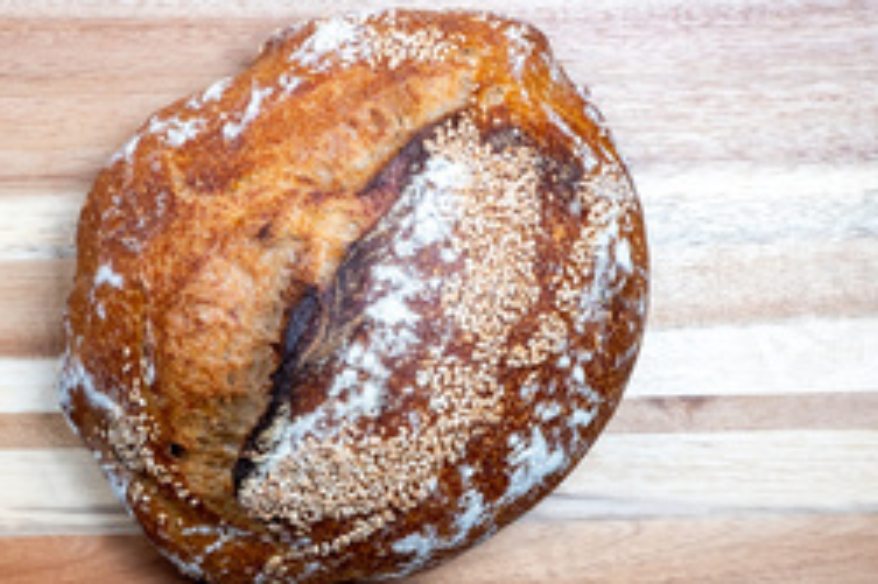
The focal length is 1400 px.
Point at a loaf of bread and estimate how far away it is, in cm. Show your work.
Location: (355, 298)
Edges: (131, 508), (578, 96)
Size in the image = √((578 − 131)² + (508 − 96)²) = 608 px
True size ≈ 18.6 cm
Distance = focal length × true size ÷ size in the image = 1400 × 18.6 ÷ 608 = 42.8 cm
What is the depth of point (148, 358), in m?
0.432
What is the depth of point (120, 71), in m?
0.497
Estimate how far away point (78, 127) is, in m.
0.497
